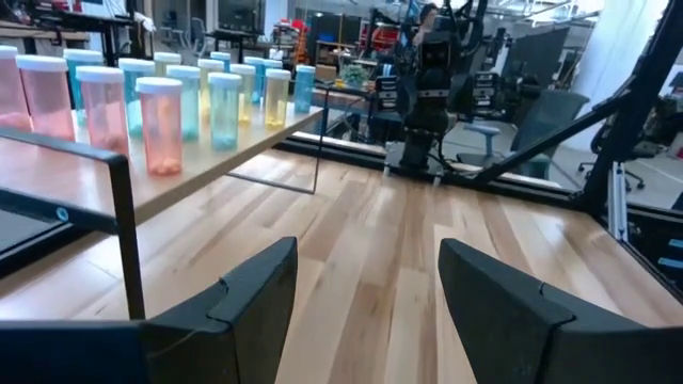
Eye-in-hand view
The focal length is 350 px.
<question>How far apart sideways are the gripper tips and the pink bottle seen at 41,68, and in what direction in inches? Just the number. Use signs: + is left.</question>
<answer>8.3</answer>
<question>In this picture, how far from the camera is the pink bottle seen at 41,68 in inches? Just the number.</question>
<answer>8.9</answer>
<question>For the pink bottle seen at 41,68, give the up-or-down offset from the gripper's boresight in the wrist image. Answer in inches. Just the number. Use signs: + is up.</question>
<answer>2.2</answer>
